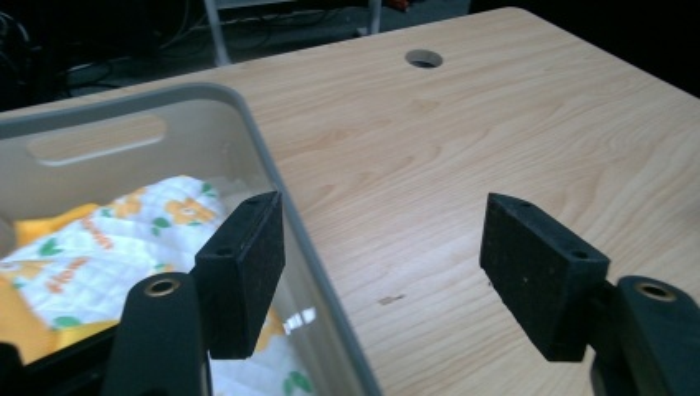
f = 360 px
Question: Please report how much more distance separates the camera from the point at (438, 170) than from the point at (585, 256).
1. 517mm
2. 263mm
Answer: 2. 263mm

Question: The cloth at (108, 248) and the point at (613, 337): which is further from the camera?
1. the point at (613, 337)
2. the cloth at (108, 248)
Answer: 2. the cloth at (108, 248)

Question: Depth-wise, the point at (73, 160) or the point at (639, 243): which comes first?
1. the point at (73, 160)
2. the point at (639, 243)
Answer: 1. the point at (73, 160)

